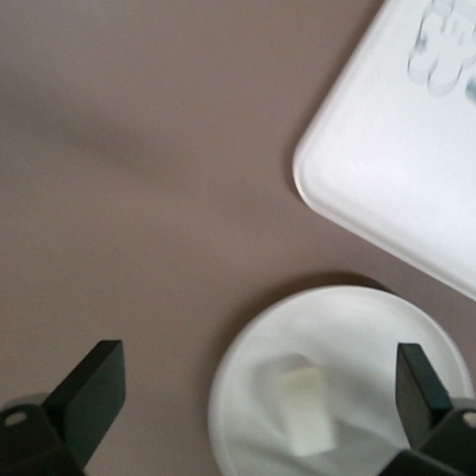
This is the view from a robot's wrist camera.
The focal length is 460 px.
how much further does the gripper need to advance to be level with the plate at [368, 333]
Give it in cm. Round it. About 21 centimeters
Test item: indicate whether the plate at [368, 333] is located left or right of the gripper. Right
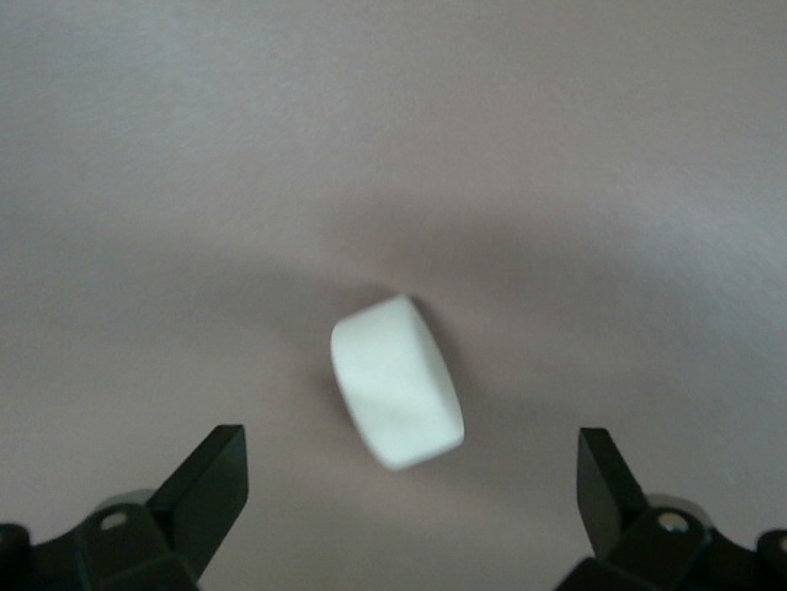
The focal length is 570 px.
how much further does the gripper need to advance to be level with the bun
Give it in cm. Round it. About 5 centimeters
